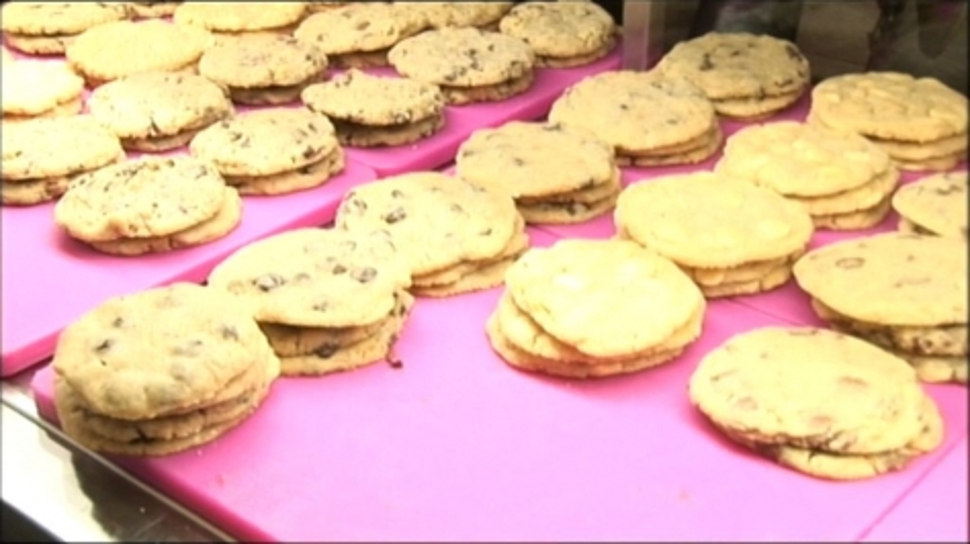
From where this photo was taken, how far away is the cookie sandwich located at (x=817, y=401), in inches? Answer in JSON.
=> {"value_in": 25.2}
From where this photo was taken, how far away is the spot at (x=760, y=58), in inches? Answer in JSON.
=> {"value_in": 35.6}
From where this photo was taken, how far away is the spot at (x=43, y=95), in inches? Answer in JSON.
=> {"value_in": 34.4}
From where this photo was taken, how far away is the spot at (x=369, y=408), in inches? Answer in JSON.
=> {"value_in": 26.9}
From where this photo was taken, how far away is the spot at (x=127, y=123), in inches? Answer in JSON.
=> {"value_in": 33.8}
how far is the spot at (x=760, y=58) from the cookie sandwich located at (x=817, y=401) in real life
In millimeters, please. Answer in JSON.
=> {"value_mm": 303}
